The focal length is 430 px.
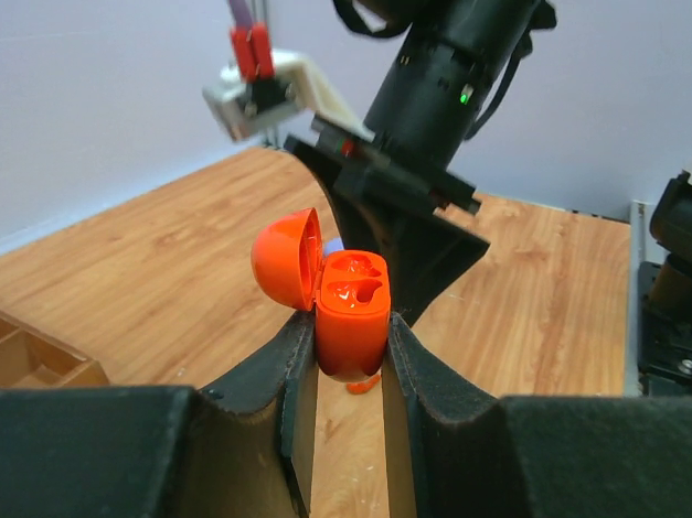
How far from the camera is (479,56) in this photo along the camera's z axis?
21.5 cm

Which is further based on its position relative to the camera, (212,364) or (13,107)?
(13,107)

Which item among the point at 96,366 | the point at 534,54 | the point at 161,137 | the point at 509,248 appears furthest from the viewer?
the point at 161,137

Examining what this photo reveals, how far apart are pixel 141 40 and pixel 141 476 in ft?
2.60

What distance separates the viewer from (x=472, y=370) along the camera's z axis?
1.270 ft

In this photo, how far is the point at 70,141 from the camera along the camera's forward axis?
0.62 m

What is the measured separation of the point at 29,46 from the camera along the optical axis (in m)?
0.55

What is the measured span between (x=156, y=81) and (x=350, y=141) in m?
0.64

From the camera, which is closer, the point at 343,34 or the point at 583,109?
the point at 583,109

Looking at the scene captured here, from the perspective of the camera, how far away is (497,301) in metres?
0.47

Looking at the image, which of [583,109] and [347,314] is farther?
[583,109]

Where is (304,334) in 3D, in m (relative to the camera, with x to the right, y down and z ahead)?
(-0.011, 0.020, 0.114)

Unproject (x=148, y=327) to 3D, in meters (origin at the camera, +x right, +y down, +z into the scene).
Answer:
(-0.201, 0.070, 0.438)

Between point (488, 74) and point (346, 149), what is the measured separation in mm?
86

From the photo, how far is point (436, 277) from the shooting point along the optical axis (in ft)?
0.86

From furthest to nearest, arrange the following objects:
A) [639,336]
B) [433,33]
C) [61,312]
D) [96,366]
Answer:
[61,312] > [639,336] > [96,366] > [433,33]

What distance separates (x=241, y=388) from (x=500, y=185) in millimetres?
787

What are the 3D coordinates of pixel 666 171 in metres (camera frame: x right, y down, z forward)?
(0.491, -0.135, 0.646)

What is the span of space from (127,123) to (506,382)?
0.67 metres

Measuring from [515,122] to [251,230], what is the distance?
18.72 inches

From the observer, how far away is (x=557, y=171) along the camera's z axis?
72.5 centimetres

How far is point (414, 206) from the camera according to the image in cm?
21.1

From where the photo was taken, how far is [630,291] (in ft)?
1.59
